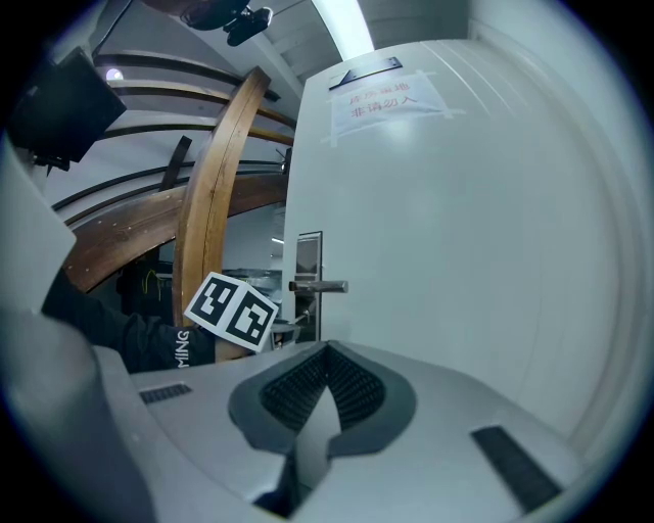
Camera distance of the spot at (287, 281) (mm)? Format: JSON Answer: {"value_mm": 384}
Camera distance of the spot at (339, 373) (mm)? Format: JSON Answer: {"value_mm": 89}
What's the z-distance of the spot at (221, 311) from the camera (mm)? Format: JSON Answer: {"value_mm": 144}
Give me the depth of the spot at (457, 192). Report lengths in mm. Format: JSON Answer: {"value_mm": 216}
Estimate depth: the spot at (236, 321). Report lengths in mm. Format: JSON Answer: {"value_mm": 148}
Report the depth value at the spot at (328, 224). Report lengths in mm. Format: JSON Answer: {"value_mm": 342}
Between the spot at (328, 224) and the spot at (287, 281), how far is it (mm)? Format: JSON Answer: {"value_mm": 175}
